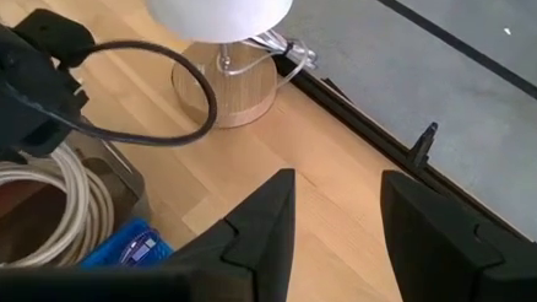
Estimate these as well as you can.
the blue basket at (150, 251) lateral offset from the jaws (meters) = 0.161 left
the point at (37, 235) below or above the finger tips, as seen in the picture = below
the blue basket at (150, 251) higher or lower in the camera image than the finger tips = lower
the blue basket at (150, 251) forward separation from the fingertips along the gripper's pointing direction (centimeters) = 21.8
